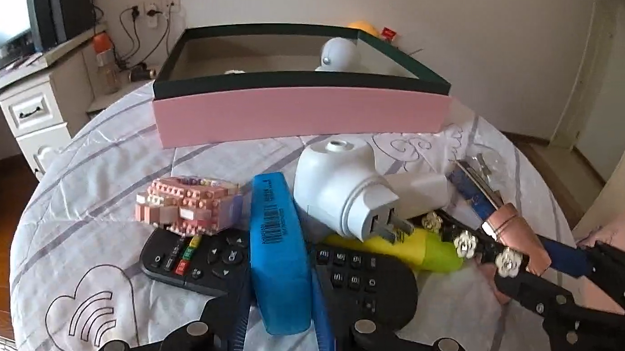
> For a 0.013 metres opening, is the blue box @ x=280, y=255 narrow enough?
Nope.
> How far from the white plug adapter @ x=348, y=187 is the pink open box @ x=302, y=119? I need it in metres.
Roughly 0.116 metres.
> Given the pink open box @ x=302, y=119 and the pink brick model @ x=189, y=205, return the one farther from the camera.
The pink open box.
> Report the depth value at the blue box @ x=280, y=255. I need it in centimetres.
Roughly 11.9 centimetres.
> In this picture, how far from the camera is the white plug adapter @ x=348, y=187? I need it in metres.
Roughly 0.129 metres.
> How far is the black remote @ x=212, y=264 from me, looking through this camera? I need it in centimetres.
Roughly 13.5 centimetres.
